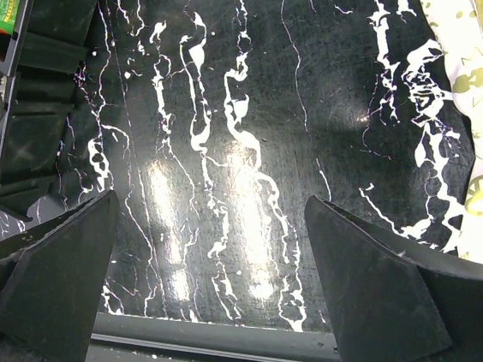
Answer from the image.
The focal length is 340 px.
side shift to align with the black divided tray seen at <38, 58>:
Left: 155 mm
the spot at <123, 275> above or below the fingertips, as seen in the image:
Below
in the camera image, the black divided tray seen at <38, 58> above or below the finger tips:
Above
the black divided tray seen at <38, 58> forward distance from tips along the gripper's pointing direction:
184 mm
